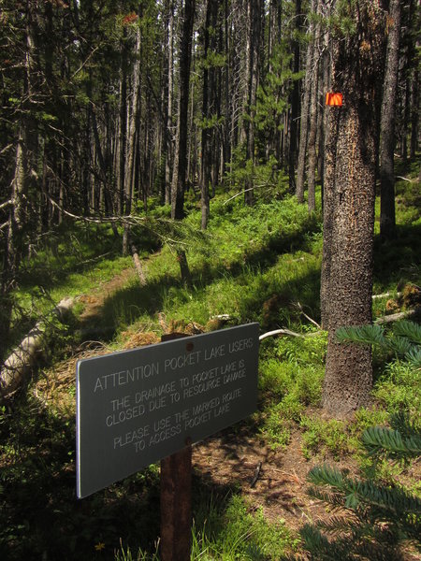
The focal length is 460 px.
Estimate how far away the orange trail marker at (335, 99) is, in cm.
514.8
